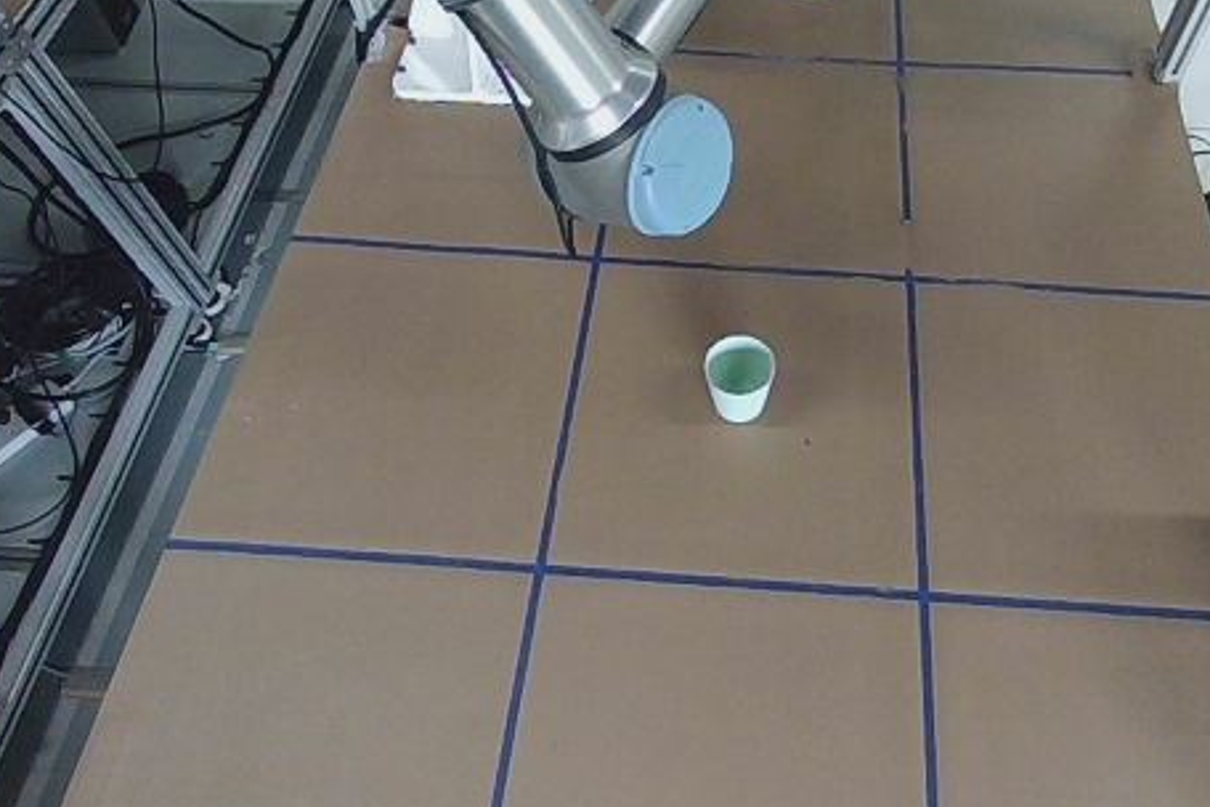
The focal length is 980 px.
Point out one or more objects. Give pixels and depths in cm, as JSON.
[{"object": "aluminium side frame rack", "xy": [86, 179], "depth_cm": 175.9}]
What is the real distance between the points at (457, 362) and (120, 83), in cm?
187.1
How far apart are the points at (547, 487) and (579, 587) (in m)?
0.122
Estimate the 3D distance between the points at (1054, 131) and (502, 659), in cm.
100.1
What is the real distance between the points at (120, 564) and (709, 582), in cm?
144.4
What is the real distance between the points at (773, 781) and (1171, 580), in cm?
45.8
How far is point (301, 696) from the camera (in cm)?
95.0
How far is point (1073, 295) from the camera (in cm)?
122.3
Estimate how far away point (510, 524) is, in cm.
105.0
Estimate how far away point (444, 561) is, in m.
1.026
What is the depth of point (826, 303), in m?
1.216
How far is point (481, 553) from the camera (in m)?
1.030
